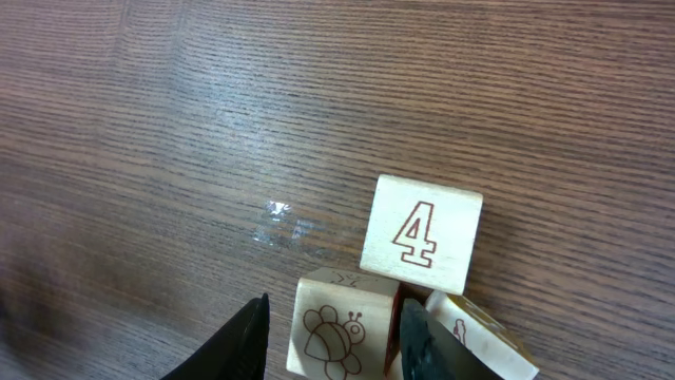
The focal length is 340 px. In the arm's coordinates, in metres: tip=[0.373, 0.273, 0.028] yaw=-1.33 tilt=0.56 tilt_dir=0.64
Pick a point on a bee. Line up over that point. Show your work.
Bee: pixel (332, 318)
Going straight down, the gripper lands at: (340, 307)
Offset right in the image: about -0.003 m
Offset up in the image: about -0.003 m
Image right, in the arm's axes = (cos(yaw), sin(yaw)) = (cos(-1.33), sin(-1.33)) = (0.238, -0.971)
Image up, in the arm's axes = (-sin(yaw), cos(yaw)) = (0.971, 0.238)
Move = offset right * image right + offset up * image up = -0.003 * (0.238, -0.971) + (-0.003) * (0.971, 0.238) = (-0.004, 0.002) m
Goal = tip + move = (0.373, 0.273) + (-0.004, 0.002) = (0.369, 0.275) m
Length of the move = sqrt((-0.004)^2 + 0.002^2) = 0.004 m
Lined up to begin with (within 0.02 m)? 0.004 < 0.02, so yes
